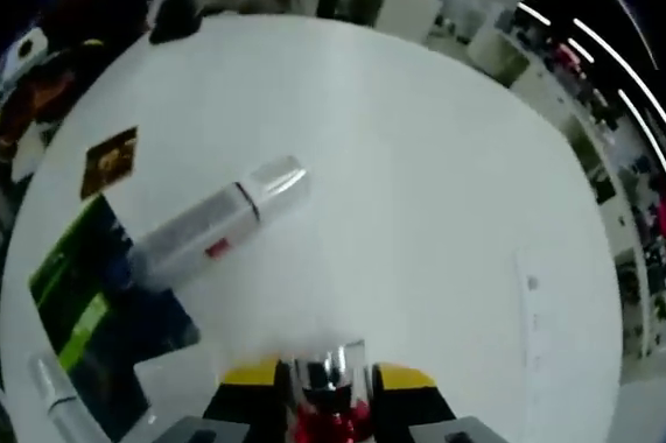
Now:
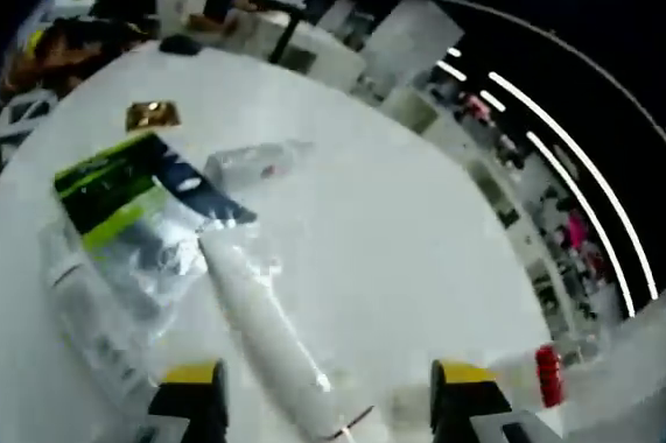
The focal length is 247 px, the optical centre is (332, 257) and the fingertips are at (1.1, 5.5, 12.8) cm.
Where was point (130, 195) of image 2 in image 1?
[79, 304]
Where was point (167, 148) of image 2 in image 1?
[114, 218]
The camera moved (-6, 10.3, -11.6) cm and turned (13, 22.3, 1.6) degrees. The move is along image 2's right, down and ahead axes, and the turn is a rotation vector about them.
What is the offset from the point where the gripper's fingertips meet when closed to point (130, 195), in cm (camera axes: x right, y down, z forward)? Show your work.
Match in image 1: (79, 304)
Lens distortion: too large to triangulate
Estimated depth ≈ 13.6 cm
Right of the camera ≈ -15.3 cm
Down from the camera ≈ -4.7 cm
Offset = (right, down, depth) - fingertips = (-15.3, -4.7, 13.6) - (1.1, 5.5, 12.8) = (-16.4, -10.2, 0.8) cm
Is that point where the fingertips would close? no
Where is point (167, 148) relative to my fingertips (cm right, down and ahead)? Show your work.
Match in image 1: (114, 218)
Lens distortion: too large to triangulate
Estimated depth ≈ 18.2 cm
Right of the camera ≈ -15.9 cm
Down from the camera ≈ -10.5 cm
Offset = (right, down, depth) - fingertips = (-15.9, -10.5, 18.2) - (1.1, 5.5, 12.8) = (-17.0, -16.0, 5.4) cm
Is that point where the fingertips would close? no
